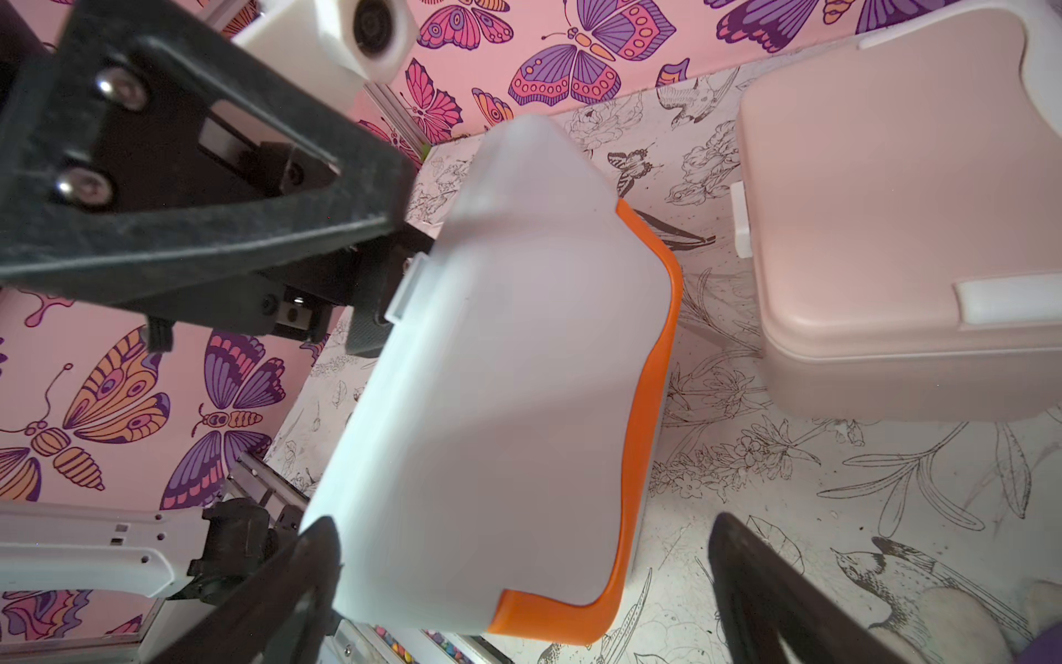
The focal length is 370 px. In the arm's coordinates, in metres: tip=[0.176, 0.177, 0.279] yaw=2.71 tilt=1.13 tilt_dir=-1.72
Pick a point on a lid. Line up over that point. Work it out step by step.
Lid: at (901, 150)
Spot straight below the gripper: (702, 576)
Error right in the picture ≈ 0.174 m
Error up in the picture ≈ 0.181 m
Picture right, in the arm's axes = (cos(yaw), sin(yaw)) = (cos(2.71), sin(2.71)) = (-0.908, 0.418)
Picture up, in the arm's axes = (-sin(yaw), cos(yaw)) = (-0.418, -0.908)
Move = error right * picture right + error up * picture up = 0.174 * (-0.908, 0.418) + 0.181 * (-0.418, -0.908) = (-0.234, -0.092) m
Goal = tip + move = (0.176, 0.177) + (-0.234, -0.092) = (-0.058, 0.085) m
Length of the move = sqrt((-0.234)^2 + (-0.092)^2) = 0.251 m
Lined up already (within 0.02 m)? 0.251 >= 0.02, so no
